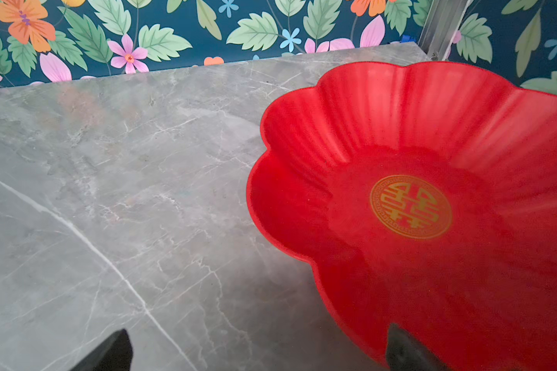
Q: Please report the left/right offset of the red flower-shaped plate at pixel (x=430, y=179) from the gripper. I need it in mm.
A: 151mm to the right
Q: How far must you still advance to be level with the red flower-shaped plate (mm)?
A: 141mm
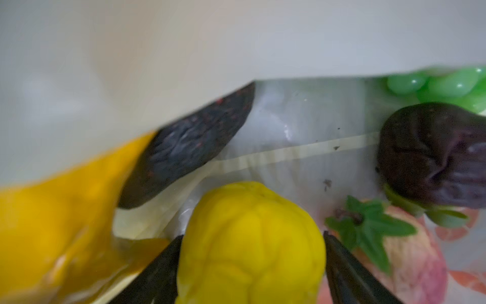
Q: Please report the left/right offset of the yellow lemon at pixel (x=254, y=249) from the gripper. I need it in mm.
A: 1mm to the right
